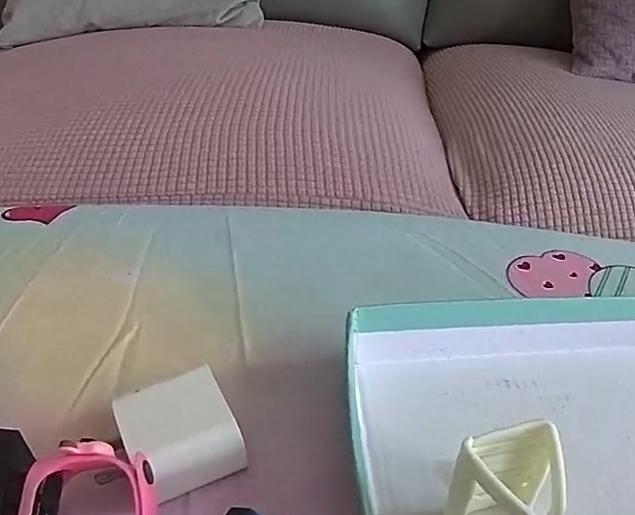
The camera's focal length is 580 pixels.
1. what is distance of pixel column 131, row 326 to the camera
Maybe 10.5 in.
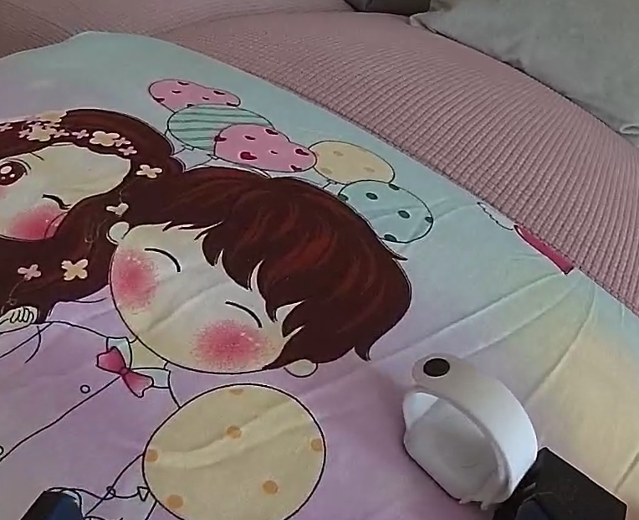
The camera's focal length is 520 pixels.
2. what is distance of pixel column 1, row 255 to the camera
Maybe 8.3 in.
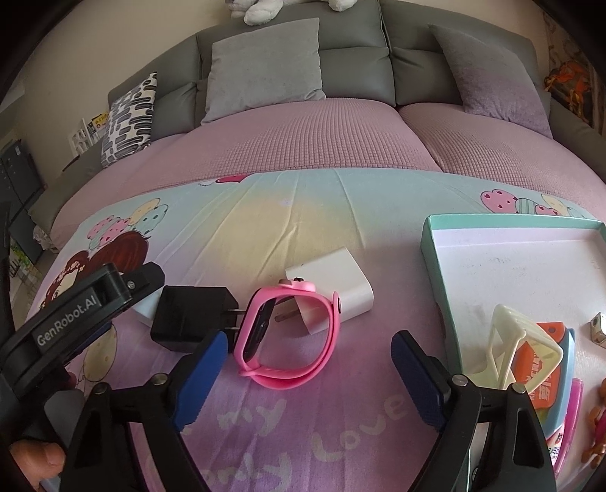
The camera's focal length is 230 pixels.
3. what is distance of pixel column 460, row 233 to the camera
Maybe 5.7 in.
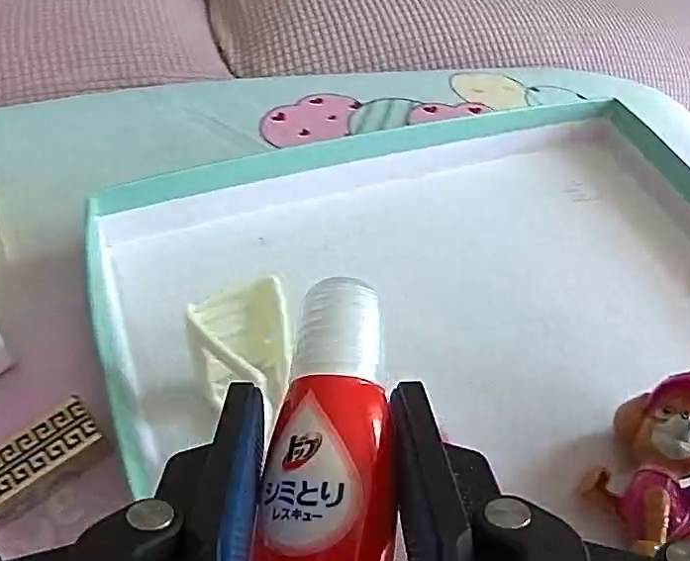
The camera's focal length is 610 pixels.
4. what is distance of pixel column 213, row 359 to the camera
Maybe 6.9 in.
